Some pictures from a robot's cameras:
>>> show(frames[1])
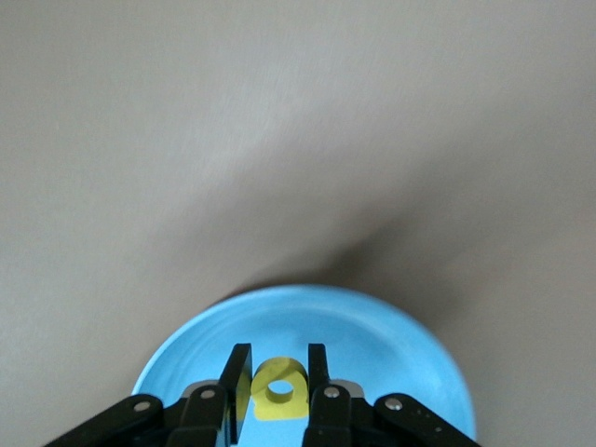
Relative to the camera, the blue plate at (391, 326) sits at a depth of 20 cm.
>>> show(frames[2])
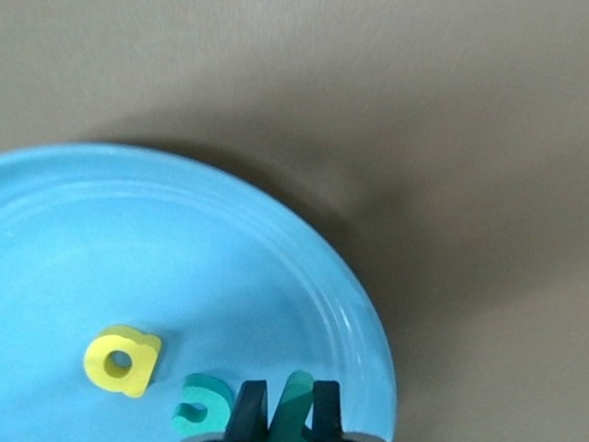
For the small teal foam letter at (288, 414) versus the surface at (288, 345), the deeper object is the surface at (288, 345).
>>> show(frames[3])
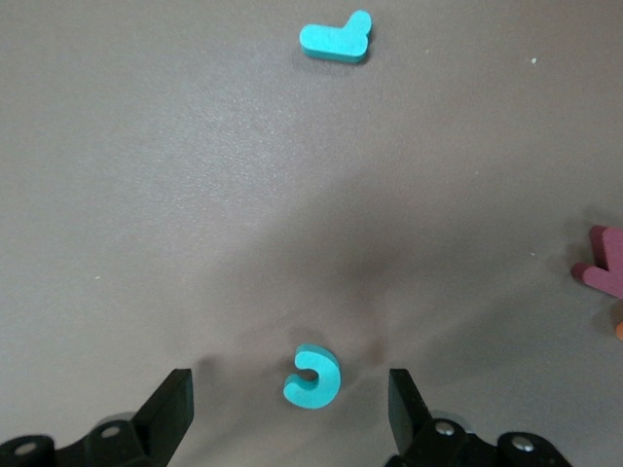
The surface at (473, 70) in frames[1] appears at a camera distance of 19 cm.
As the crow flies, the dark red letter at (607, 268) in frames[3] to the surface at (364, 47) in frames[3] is 13 cm.
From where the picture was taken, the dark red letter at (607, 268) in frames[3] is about 15 cm away.
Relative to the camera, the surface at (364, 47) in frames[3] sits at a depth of 14 cm.
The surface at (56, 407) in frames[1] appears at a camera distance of 22 cm.
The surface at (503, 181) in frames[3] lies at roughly 15 cm from the camera.
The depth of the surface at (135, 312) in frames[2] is 20 cm.
